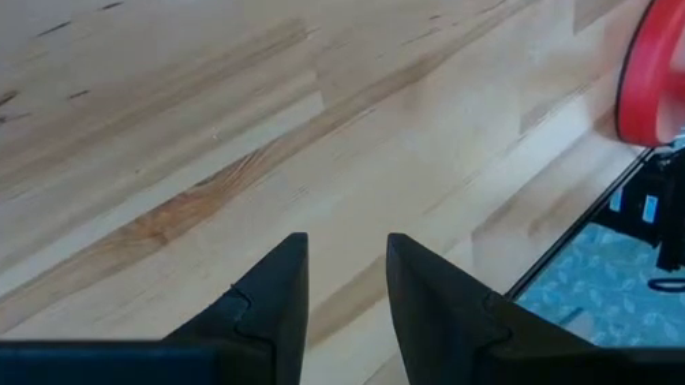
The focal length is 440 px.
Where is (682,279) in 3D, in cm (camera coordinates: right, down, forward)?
(50.5, 12.8, 68.9)

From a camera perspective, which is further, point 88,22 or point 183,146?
point 183,146

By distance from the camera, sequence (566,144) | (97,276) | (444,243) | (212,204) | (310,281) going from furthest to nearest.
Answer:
(566,144) → (444,243) → (310,281) → (212,204) → (97,276)

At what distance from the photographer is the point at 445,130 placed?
9.73 inches

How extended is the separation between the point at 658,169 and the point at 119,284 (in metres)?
0.715

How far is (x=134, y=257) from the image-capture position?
0.151 meters

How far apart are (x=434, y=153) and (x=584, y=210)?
0.259m

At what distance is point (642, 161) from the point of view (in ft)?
1.635

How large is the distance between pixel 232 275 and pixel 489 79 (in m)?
0.180

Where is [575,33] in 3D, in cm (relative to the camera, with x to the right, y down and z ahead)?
(15.8, -10.9, 30.7)

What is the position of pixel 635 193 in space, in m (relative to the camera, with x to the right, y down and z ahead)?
(0.431, 0.000, 0.677)

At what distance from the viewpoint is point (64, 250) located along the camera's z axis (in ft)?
0.441

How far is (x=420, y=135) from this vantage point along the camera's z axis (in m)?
0.234

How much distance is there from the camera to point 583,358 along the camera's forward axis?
0.044m

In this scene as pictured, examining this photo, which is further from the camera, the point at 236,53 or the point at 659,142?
the point at 659,142

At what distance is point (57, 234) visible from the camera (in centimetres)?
13.1

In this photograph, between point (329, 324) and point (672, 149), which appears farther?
point (672, 149)

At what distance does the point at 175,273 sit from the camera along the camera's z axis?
0.164 metres

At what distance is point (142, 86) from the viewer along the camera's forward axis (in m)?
0.134

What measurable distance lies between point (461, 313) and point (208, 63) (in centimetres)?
11.7

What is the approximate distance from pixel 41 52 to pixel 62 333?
0.092 metres

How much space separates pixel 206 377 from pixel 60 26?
0.120 metres

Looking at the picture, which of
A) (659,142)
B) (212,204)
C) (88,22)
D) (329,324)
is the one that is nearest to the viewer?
(88,22)
